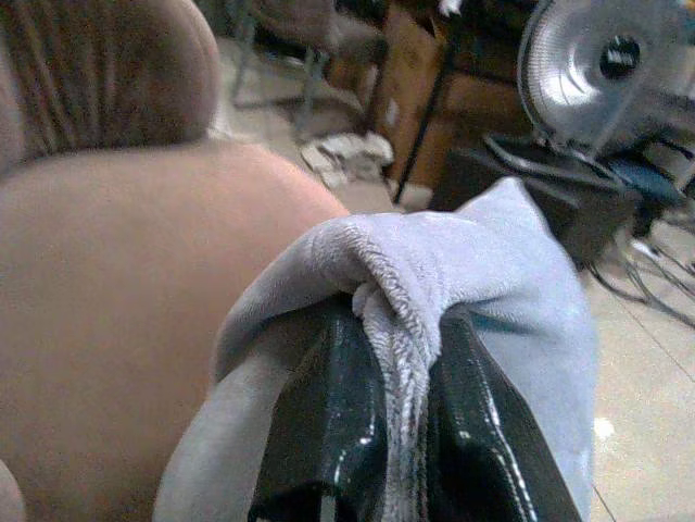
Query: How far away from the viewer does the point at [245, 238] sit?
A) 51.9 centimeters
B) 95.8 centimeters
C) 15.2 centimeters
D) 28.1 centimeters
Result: A) 51.9 centimeters
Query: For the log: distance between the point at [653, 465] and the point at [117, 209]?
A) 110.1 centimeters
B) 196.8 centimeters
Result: A) 110.1 centimeters
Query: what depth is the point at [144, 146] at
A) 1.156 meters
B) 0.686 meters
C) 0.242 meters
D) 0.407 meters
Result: B) 0.686 meters
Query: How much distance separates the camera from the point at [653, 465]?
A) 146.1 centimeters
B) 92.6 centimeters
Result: B) 92.6 centimeters
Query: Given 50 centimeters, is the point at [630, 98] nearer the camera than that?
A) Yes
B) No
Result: B) No
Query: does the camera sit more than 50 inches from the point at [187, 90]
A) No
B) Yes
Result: A) No
